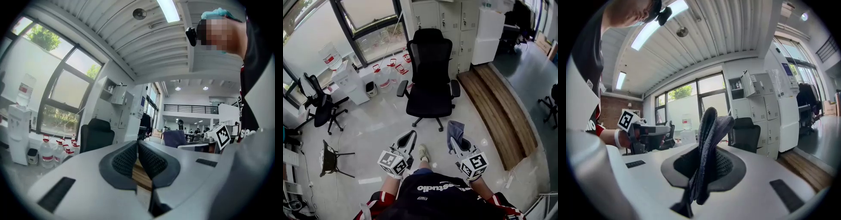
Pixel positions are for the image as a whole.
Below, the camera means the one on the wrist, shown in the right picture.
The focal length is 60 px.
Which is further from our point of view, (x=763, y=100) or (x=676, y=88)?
(x=676, y=88)

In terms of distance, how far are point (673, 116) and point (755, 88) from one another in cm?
293.0

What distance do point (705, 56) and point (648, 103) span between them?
3.605m

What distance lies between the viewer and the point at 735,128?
3.409ft

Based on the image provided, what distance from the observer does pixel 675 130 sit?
8.443 feet

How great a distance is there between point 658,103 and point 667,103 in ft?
2.747

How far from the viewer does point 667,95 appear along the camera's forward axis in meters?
2.907

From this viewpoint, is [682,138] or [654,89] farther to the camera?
[654,89]

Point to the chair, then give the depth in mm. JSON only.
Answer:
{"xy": [747, 134], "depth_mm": 889}

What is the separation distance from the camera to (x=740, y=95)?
1310mm

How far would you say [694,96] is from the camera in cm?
236.5

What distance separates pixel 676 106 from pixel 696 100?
3.018ft

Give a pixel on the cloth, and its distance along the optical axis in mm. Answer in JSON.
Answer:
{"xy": [707, 146], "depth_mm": 83}

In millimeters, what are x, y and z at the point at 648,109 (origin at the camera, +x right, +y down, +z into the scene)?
(-2970, -76, 2880)

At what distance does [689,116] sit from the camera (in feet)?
6.029

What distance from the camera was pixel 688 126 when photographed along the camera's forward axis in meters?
1.725

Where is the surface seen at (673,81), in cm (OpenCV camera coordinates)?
(-127.9, -117.5, 237.8)

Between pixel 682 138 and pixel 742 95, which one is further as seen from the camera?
pixel 682 138

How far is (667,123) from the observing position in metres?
2.047
